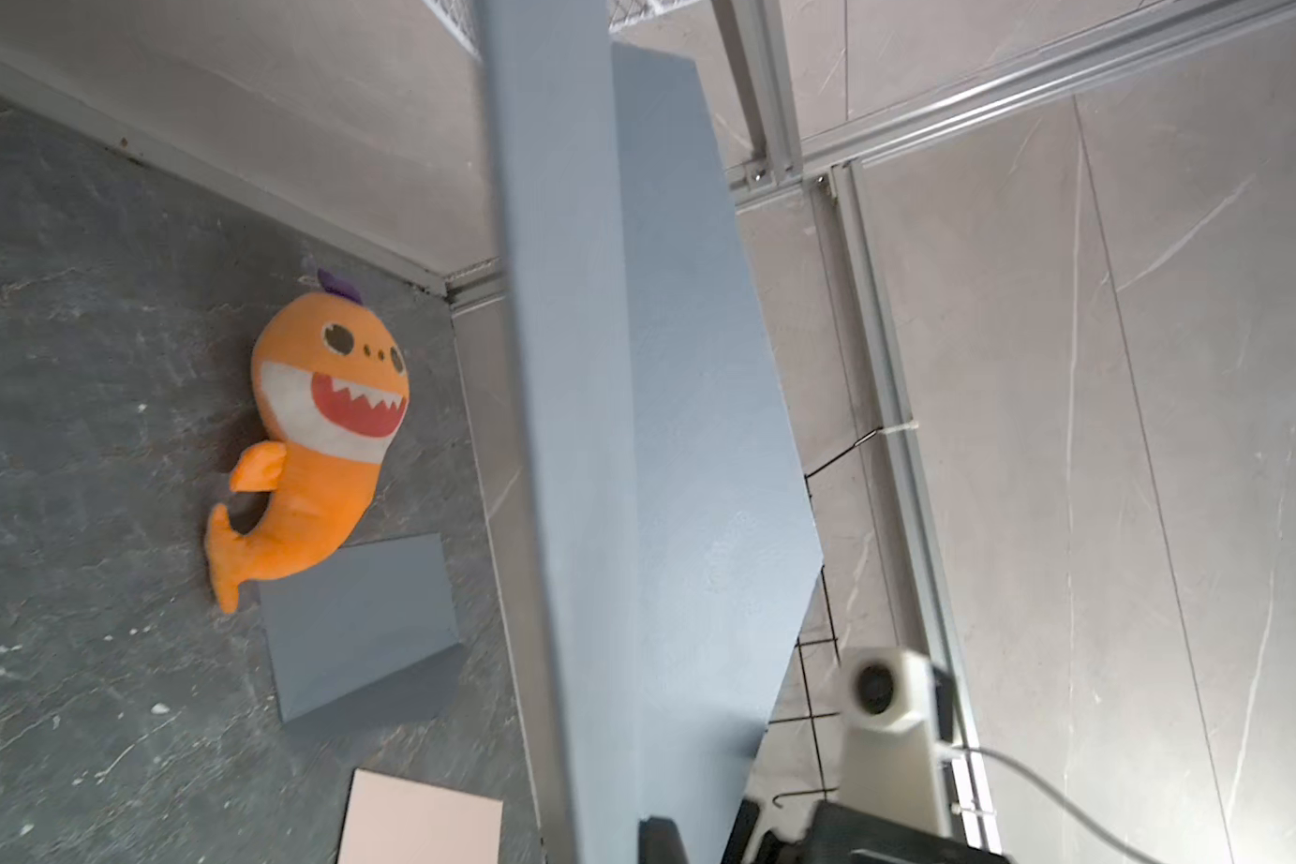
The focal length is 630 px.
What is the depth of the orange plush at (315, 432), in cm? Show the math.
Real size ~ 21.1 cm
Edge pixels: (278, 578), (353, 289)
Apparent size = sqrt((353 - 278)**2 + (578 - 289)**2) = 299 px
Distance from the camera = focal length * real size / apparent size = 630 * 21.1 / 299 = 44.5 cm
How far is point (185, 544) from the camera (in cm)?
41.2
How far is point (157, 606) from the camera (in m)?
0.389
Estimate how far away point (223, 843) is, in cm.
39.8
